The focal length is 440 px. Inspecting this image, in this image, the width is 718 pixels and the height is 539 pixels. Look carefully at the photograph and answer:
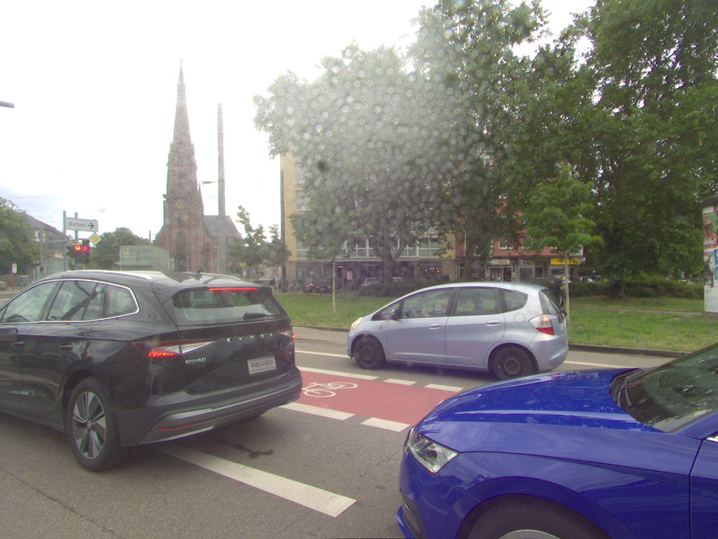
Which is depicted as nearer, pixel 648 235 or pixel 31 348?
pixel 31 348

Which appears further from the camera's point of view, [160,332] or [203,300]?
[203,300]

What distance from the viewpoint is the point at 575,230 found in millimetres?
13370

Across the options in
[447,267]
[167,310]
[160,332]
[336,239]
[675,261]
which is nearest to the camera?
[160,332]

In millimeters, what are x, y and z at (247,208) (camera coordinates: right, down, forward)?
(-7276, -3809, 29057)

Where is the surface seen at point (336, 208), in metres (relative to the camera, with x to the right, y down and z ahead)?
(-0.96, -2.50, 19.00)

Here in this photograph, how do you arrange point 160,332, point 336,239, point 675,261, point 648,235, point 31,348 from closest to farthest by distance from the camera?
1. point 160,332
2. point 31,348
3. point 336,239
4. point 675,261
5. point 648,235

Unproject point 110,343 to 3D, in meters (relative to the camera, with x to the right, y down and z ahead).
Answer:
(-1.90, 0.54, 3.43)

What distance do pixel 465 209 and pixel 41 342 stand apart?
30229 millimetres

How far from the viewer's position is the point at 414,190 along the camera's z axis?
2591 cm

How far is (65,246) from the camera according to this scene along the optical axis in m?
48.6

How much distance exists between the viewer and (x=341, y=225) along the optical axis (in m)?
18.2

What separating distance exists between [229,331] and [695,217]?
27.3m

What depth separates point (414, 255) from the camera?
4971 cm

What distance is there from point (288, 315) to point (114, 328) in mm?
1532

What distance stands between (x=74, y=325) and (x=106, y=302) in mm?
318

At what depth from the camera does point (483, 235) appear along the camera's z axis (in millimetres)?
34351

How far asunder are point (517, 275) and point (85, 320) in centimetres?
5130

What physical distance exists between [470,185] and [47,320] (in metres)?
28.8

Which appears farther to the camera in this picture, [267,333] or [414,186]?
[414,186]

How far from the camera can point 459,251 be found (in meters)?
51.0

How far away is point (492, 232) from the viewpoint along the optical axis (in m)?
33.5

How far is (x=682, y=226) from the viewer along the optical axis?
74.2 ft
